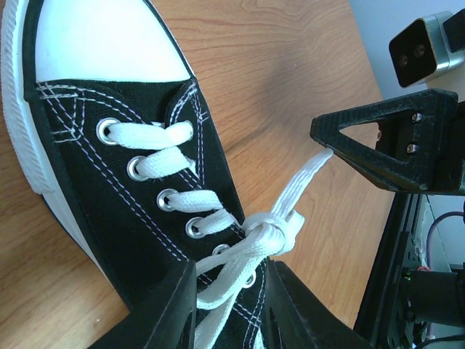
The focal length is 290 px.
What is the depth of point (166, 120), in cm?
12.1
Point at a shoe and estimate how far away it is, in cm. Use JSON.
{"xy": [115, 139], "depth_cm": 10.0}
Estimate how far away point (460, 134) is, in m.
0.175
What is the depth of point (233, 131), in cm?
20.6
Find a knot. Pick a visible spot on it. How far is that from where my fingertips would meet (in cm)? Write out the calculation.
Where the fingertips would meet: at (232, 278), depth ≈ 9.5 cm
Knot: at (289, 225), depth ≈ 12.9 cm
Forward = object depth − fingertip depth = 12.9 − 9.5 = 3.4 cm
Right of the fingertips ≈ 2.6 cm
Down from the fingertips ≈ -1.2 cm
Distance = √(forward² + right² + down²) = √(3.4² + 2.6² + (-1.2)²) = 4.4 cm
